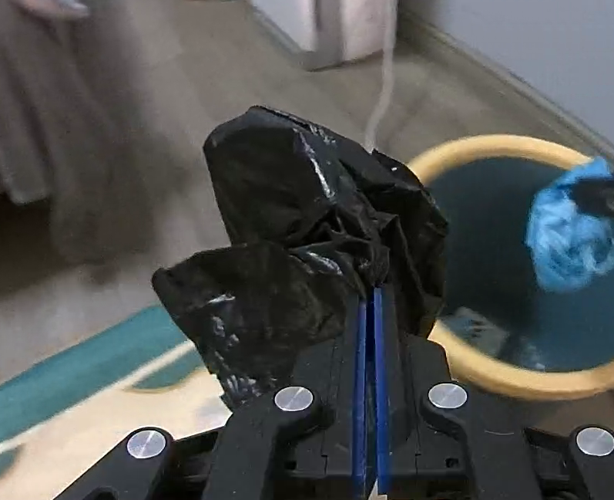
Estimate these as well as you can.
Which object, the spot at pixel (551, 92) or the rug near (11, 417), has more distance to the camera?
spot at pixel (551, 92)
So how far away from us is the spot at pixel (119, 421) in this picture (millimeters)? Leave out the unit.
319
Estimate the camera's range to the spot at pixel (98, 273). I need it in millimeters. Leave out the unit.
715
